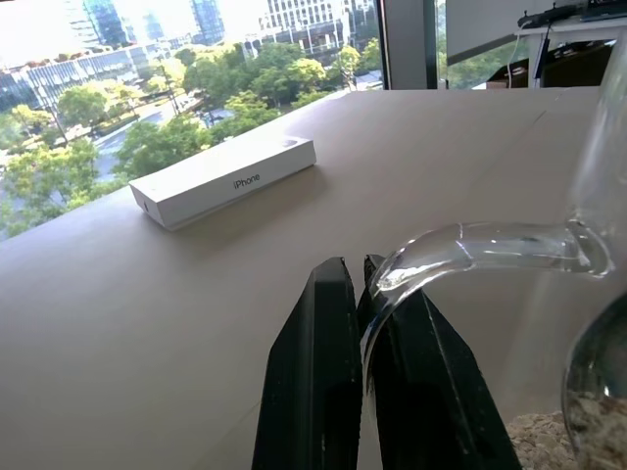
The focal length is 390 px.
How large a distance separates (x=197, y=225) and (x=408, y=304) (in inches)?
11.21

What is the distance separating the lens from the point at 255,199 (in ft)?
1.15

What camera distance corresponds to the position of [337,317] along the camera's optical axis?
0.07 m

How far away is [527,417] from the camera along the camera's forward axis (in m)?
0.11

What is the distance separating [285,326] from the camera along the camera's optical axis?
0.238ft

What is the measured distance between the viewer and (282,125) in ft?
1.87

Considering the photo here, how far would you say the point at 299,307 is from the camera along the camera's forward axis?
0.07 m

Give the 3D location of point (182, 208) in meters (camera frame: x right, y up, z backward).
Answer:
(-0.120, 0.025, -0.342)

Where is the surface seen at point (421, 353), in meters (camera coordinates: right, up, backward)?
(0.017, -0.019, -0.065)

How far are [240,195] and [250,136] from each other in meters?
0.19

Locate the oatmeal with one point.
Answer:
(534, 437)

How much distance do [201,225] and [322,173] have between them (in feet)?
0.40

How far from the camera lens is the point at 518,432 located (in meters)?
0.11

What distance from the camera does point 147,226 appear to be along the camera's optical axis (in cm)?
35.1
